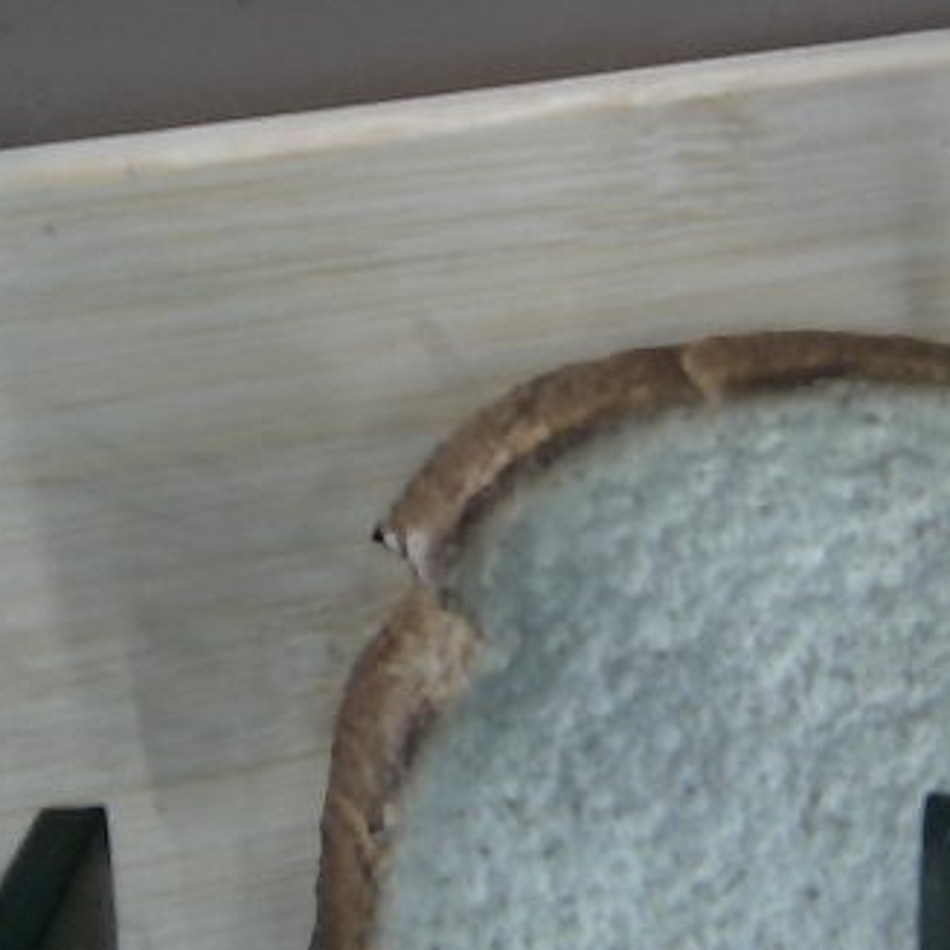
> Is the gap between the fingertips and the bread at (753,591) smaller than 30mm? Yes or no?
No
